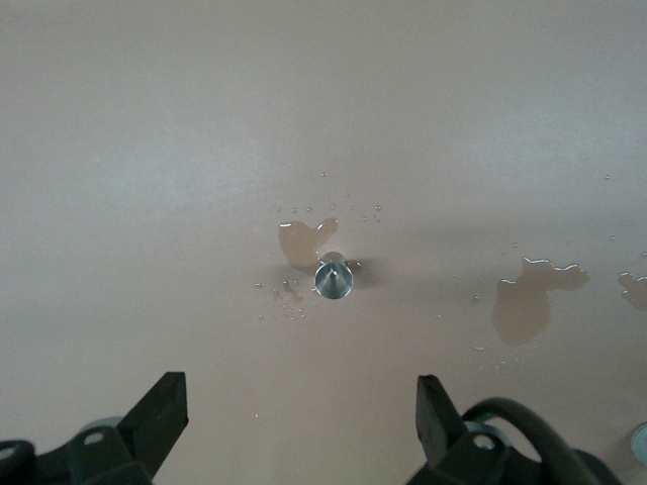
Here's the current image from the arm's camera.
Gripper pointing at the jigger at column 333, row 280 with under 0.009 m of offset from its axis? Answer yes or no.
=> No
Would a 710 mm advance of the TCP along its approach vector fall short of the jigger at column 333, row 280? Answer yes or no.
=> No
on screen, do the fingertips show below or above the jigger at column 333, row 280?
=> Below
